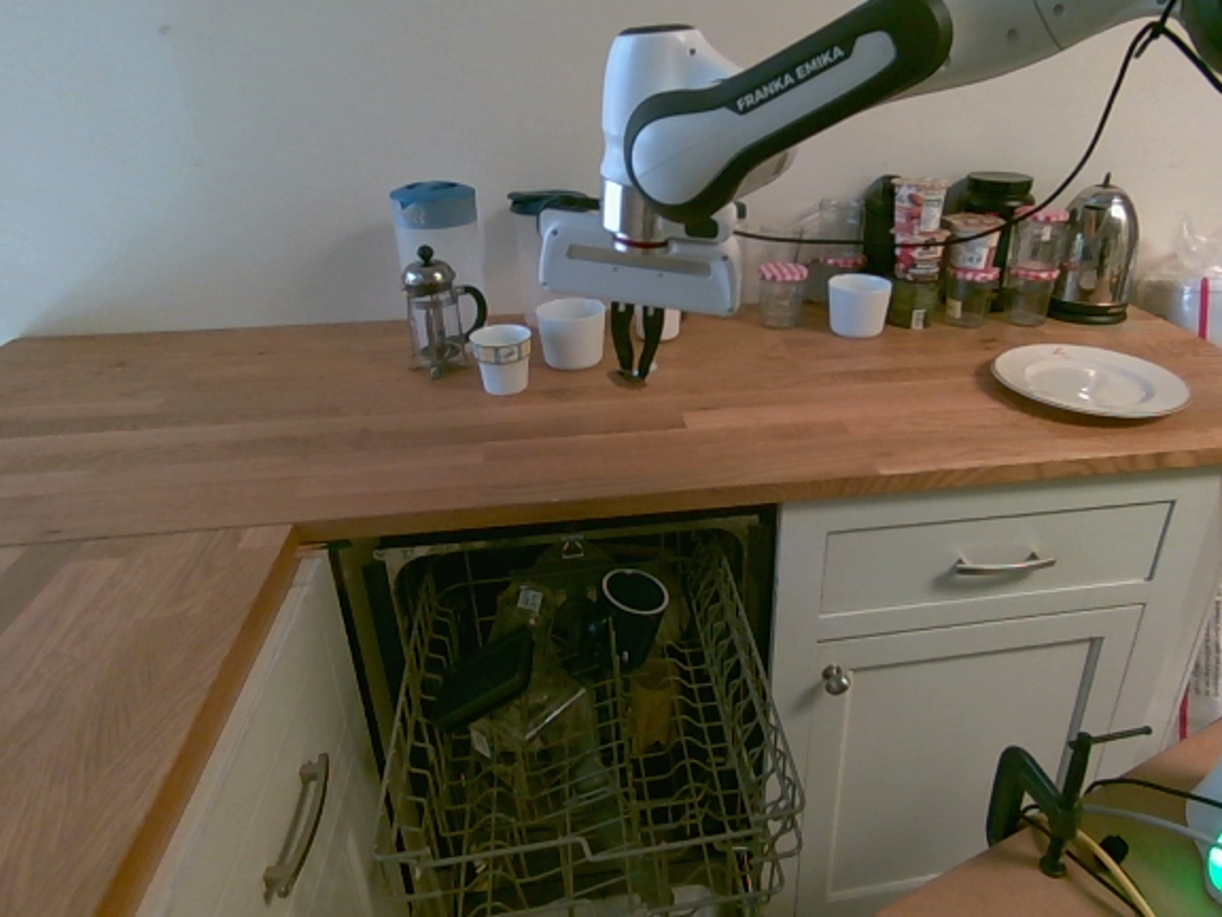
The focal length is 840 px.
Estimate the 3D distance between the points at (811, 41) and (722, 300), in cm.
28.6
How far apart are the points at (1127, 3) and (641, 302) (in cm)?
46.0
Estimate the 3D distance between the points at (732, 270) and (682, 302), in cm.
6.2
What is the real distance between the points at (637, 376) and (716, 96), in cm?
34.1
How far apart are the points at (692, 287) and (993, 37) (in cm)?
34.5
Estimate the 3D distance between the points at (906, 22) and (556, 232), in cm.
38.1
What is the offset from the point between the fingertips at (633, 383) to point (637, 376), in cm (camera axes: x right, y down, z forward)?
0.5, -0.6, -1.8
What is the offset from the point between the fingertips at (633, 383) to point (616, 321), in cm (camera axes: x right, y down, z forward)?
-1.5, -6.1, -4.5
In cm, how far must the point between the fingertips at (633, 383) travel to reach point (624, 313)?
8.6
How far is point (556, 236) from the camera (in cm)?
80.6
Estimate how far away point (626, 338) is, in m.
0.855
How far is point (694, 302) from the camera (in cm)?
81.4
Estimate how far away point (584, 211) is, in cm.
80.3
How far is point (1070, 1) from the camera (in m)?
0.525
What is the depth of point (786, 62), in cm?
57.3
